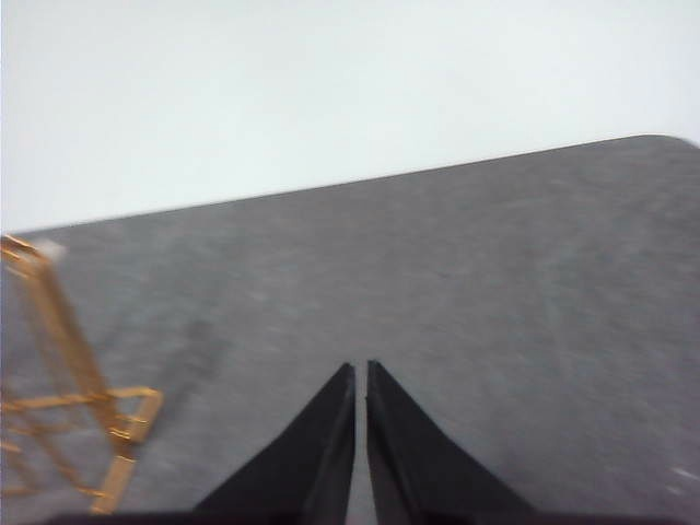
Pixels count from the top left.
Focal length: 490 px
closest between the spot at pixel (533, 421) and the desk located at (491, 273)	the spot at pixel (533, 421)
